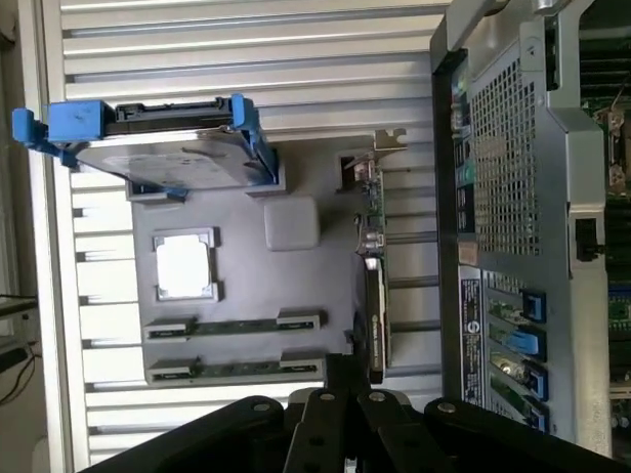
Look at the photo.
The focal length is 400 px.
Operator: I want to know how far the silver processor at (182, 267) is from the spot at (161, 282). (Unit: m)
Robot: 0.022 m.
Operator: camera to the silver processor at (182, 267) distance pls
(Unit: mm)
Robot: 338 mm.
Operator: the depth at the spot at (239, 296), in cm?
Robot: 35.0 cm.
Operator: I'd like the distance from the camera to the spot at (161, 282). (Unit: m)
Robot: 0.338 m.
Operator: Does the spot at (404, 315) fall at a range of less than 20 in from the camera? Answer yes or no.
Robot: Yes.
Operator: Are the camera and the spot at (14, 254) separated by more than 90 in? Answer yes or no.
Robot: No.
